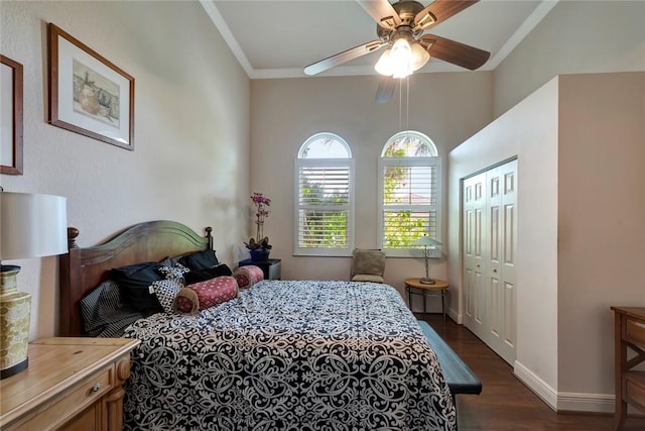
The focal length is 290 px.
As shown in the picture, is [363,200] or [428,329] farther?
[363,200]

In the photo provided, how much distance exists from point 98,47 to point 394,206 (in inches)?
144

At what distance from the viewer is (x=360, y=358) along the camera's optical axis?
1.51 m

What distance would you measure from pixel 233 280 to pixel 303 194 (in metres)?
2.39

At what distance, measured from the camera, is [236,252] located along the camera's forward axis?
400cm

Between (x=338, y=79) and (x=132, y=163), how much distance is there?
3.28 m

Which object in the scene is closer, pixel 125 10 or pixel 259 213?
pixel 125 10

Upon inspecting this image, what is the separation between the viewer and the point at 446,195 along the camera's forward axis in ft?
14.1

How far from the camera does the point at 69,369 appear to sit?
1.11 m

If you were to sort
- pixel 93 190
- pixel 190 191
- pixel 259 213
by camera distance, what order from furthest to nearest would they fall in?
pixel 259 213 > pixel 190 191 > pixel 93 190

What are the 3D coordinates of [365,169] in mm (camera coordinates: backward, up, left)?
(-4387, 693, -640)

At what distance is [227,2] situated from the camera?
310 cm

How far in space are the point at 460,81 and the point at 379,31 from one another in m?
2.57

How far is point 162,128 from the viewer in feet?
7.95

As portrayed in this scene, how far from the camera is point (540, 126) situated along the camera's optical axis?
2.35 metres

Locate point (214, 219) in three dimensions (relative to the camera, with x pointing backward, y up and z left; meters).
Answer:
(-3.36, -0.05, 1.24)

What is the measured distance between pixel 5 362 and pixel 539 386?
10.5ft

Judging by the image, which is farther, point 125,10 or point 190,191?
point 190,191

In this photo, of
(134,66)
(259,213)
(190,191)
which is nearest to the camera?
(134,66)

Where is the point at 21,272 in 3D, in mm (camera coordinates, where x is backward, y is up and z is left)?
(-1370, -263, 1404)

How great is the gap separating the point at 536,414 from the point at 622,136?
6.81ft

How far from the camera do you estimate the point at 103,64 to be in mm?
1829

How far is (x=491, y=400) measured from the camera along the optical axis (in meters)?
2.29
